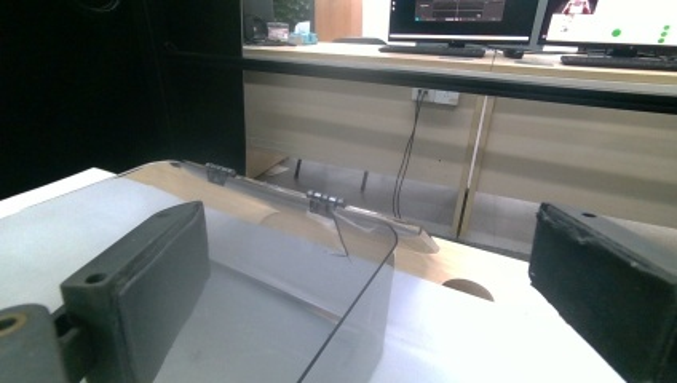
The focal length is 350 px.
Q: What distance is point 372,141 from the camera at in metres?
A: 1.49 metres.
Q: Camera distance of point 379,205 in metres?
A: 1.81 metres.
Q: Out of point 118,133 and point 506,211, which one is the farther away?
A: Point 506,211.
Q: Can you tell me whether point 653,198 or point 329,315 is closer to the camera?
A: Point 329,315.
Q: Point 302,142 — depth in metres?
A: 1.65 metres.
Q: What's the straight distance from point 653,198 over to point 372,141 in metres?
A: 1.00 metres.
